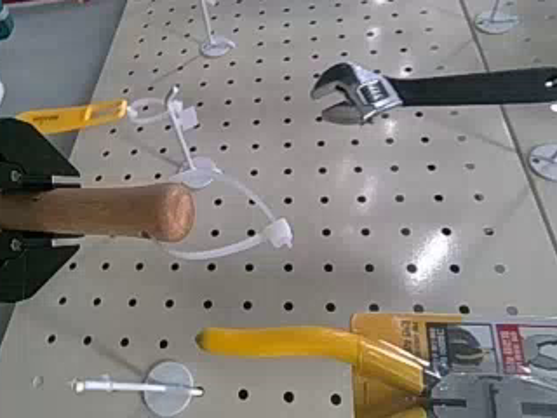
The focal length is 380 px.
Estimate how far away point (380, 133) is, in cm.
32.8
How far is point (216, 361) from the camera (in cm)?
25.3
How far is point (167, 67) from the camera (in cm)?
41.7
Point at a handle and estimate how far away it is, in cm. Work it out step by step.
Pixel: (517, 86)
Endpoints: (480, 74), (482, 104)
Size in the image = sqrt((482 - 480)^2 + (104 - 74)^2) = 30 px
Actual size ≈ 1.7 cm
Depth = focal length * actual size / size in the image = 380 * 1.7 / 30 = 21.5 cm
